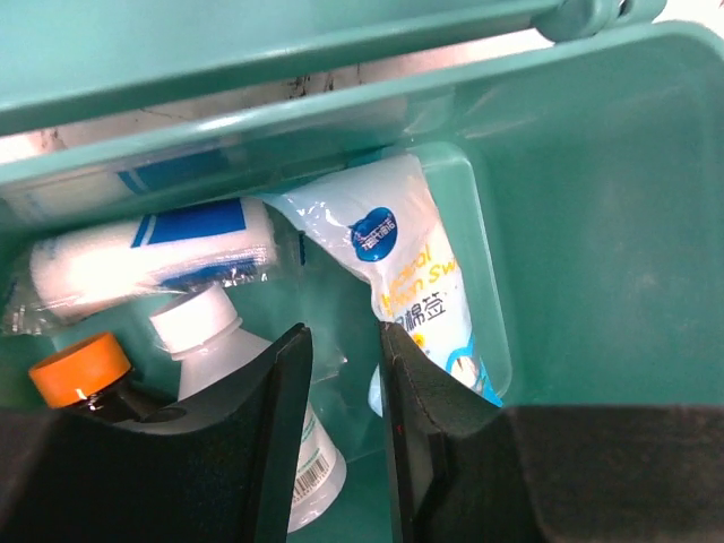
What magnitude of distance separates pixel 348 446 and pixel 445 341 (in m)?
0.08

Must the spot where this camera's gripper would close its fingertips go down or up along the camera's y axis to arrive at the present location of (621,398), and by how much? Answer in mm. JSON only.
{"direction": "down", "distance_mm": 28}

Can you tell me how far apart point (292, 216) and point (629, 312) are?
12.1 centimetres

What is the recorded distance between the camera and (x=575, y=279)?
17.5 centimetres

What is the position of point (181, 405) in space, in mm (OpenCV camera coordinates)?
(-34, 23, 80)

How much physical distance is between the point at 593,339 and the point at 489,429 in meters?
0.16

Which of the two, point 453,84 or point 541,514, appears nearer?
point 541,514

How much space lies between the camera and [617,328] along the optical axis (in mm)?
160

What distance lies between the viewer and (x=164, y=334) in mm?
161

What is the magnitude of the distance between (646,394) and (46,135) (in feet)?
0.80

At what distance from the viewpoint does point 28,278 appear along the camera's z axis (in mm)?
150

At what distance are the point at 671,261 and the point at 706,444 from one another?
12.0 cm

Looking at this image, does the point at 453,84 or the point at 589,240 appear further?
the point at 589,240

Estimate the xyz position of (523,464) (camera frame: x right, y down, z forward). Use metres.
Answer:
(0.011, 0.014, 0.032)

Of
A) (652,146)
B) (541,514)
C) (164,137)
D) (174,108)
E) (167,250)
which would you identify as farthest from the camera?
(174,108)

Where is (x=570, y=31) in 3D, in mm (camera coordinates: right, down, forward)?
(42, -51, 90)

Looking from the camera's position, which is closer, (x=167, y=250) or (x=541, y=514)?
(x=541, y=514)

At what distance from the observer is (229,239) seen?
0.16m

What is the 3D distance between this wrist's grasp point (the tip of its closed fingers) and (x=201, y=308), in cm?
5.3

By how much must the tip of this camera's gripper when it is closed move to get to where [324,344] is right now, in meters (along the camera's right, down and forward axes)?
(-0.013, 0.013, 0.063)

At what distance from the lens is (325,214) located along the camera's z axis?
6.08 inches

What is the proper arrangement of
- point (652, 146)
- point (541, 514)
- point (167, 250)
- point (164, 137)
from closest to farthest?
point (541, 514)
point (164, 137)
point (652, 146)
point (167, 250)

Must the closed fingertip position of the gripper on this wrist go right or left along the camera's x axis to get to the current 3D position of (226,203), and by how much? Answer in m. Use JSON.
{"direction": "left", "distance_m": 0.046}

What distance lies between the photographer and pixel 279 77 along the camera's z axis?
0.09m

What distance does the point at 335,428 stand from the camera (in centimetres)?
21.6

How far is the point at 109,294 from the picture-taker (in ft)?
0.51

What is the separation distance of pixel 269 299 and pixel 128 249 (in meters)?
0.06
